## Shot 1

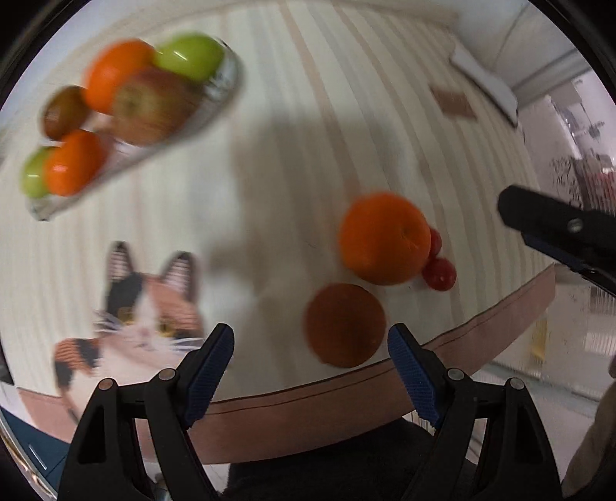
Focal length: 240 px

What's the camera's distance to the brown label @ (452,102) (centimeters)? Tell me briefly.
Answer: The brown label @ (452,102) appears at a camera distance of 20.4cm.
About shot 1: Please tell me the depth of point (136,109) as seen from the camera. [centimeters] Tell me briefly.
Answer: In camera coordinates, point (136,109) has a depth of 9.5cm.
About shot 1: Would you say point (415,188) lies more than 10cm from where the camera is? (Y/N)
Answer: Y.
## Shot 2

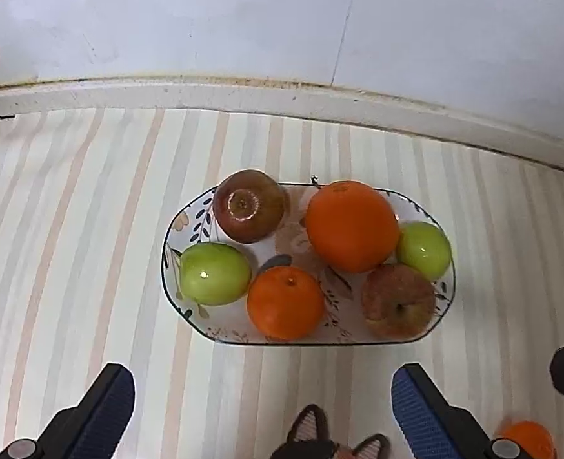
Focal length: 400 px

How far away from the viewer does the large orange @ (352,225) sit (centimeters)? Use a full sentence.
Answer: In camera coordinates, the large orange @ (352,225) has a depth of 31.8cm.
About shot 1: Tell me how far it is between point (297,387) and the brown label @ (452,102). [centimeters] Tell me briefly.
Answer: Point (297,387) and the brown label @ (452,102) are 35.5cm apart.
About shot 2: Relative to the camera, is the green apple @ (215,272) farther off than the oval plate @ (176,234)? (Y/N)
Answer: N.
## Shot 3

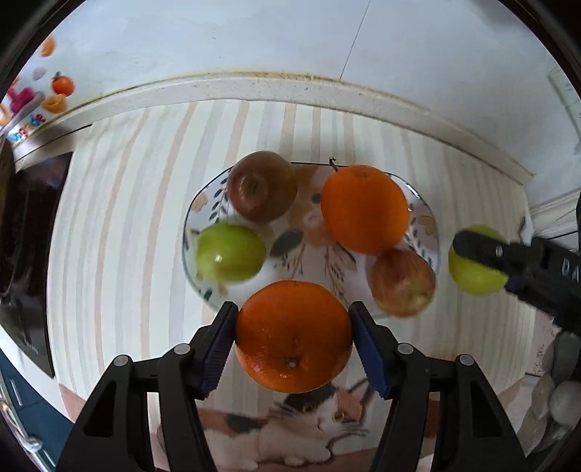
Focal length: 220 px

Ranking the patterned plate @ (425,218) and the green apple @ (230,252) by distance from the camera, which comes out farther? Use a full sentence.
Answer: Given the patterned plate @ (425,218) and the green apple @ (230,252), the farther one from the lens is the patterned plate.
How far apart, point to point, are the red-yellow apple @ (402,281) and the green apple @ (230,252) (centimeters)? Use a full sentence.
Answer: The real-world distance between the red-yellow apple @ (402,281) and the green apple @ (230,252) is approximately 14.0cm.
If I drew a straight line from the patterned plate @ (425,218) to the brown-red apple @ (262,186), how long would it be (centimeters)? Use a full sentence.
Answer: Taking depth into account, the patterned plate @ (425,218) and the brown-red apple @ (262,186) are 19.1cm apart.
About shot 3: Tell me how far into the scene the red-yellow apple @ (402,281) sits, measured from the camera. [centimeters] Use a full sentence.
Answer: Relative to the camera, the red-yellow apple @ (402,281) sits at a depth of 16.4cm.
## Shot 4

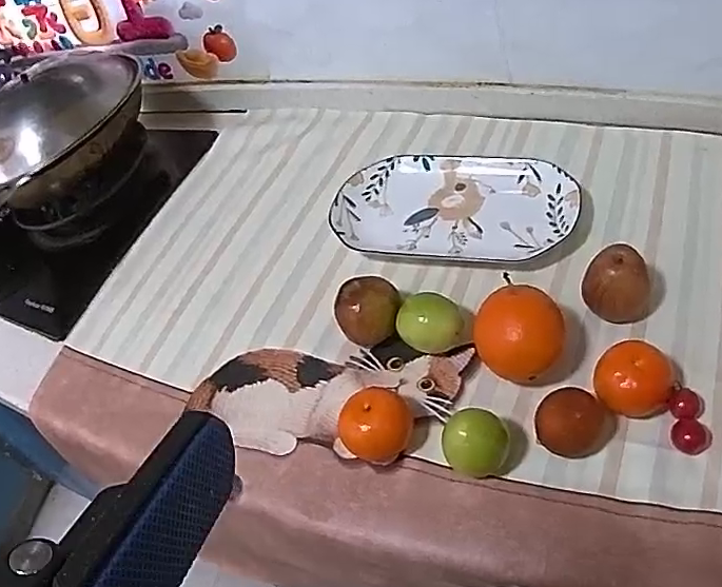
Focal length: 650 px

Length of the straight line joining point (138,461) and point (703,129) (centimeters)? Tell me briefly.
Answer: Point (138,461) and point (703,129) sit about 73.7cm from each other.
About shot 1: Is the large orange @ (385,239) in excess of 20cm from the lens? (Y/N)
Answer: N.
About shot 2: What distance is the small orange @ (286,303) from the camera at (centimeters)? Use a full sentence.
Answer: The camera sees the small orange @ (286,303) at a depth of 30.1cm.
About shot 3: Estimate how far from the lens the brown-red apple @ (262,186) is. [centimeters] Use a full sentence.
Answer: The range from the camera to the brown-red apple @ (262,186) is 17.0cm.
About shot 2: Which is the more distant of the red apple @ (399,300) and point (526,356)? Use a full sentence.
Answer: Of the red apple @ (399,300) and point (526,356), the one farther from the camera is point (526,356).
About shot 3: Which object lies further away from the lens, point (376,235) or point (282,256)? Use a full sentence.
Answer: Of point (376,235) and point (282,256), the more remote from the camera is point (282,256).
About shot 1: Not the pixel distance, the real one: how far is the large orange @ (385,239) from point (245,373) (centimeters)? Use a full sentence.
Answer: The actual distance between the large orange @ (385,239) and point (245,373) is close to 14.0cm.
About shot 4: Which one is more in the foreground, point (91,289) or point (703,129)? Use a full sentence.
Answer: Comparing point (91,289) and point (703,129), the smaller distance from the camera belongs to point (703,129).
